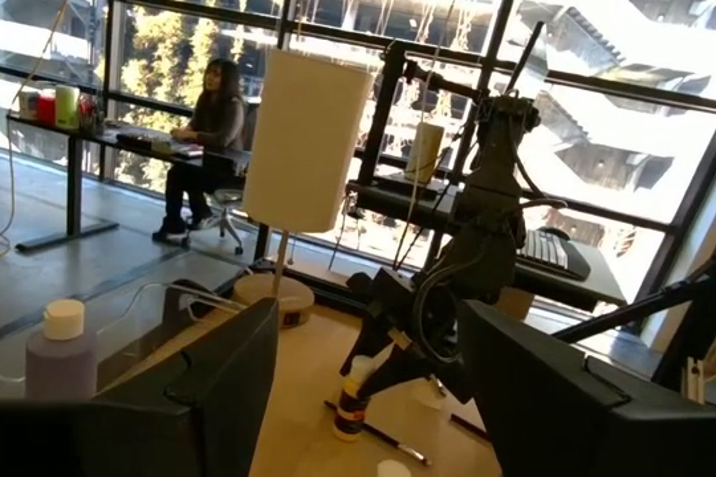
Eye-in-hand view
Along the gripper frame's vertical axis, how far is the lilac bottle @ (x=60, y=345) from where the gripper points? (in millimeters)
down 128 mm
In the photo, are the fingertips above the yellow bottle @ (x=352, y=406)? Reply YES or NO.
YES
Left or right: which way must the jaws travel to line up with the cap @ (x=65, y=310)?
left
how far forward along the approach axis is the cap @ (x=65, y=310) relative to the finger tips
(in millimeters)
192 mm
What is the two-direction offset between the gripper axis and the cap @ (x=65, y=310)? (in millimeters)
left 212 mm, then down 105 mm
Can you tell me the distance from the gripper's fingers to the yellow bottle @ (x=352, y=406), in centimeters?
40.5 cm
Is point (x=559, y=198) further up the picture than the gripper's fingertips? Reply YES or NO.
YES
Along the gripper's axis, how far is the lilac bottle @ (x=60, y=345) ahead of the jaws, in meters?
0.180 m
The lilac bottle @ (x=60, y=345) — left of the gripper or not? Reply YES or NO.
YES
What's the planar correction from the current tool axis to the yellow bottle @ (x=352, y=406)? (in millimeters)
right 16 mm, then down 280 mm
